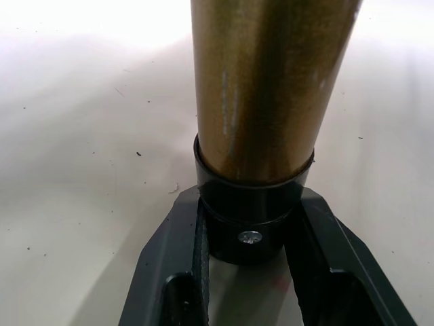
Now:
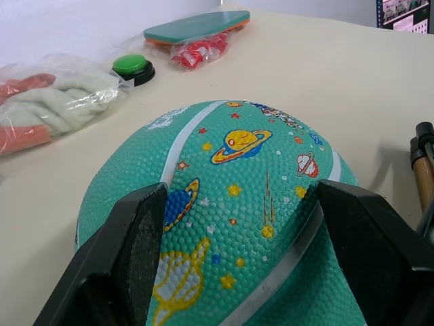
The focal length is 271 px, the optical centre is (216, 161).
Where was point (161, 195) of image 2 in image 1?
on the gripper
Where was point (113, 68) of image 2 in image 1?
out of view
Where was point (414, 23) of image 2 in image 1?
out of view
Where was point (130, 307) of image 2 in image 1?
on the gripper
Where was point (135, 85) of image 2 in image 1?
out of view
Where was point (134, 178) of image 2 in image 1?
out of view
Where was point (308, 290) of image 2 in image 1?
moved
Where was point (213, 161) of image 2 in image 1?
out of view
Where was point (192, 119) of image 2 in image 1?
out of view
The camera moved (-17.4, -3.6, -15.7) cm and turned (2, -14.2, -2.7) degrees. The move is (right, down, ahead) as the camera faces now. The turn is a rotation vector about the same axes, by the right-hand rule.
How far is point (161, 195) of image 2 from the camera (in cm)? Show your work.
Match in image 1: it moves with the camera, so can't triangulate
Estimated depth ≈ 8.8 cm
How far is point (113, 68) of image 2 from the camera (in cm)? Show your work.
Match in image 1: out of view, so can't triangulate
Estimated depth ≈ 49.0 cm
